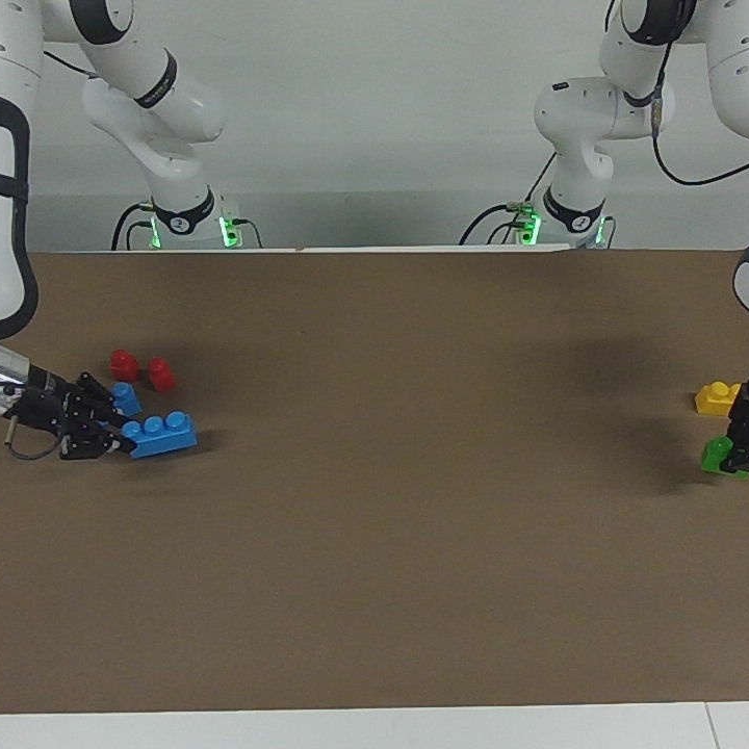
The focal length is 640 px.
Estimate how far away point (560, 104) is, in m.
1.112
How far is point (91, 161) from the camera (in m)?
1.768
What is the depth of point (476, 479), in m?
0.966
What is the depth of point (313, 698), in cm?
78.8
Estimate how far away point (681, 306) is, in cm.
117.4
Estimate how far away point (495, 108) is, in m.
1.697
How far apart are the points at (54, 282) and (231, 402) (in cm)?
44.1
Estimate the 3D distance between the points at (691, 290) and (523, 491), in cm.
55.2
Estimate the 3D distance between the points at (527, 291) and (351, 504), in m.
0.533
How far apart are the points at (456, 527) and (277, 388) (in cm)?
37.0
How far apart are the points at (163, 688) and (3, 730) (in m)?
0.187
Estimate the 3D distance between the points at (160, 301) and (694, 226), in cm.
169.7
